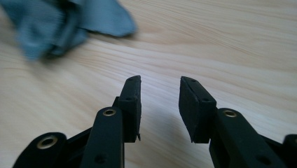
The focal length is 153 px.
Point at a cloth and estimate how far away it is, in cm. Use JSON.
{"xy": [63, 24], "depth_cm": 16.1}
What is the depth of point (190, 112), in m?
0.079
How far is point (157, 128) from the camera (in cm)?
12.0
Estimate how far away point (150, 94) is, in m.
0.135
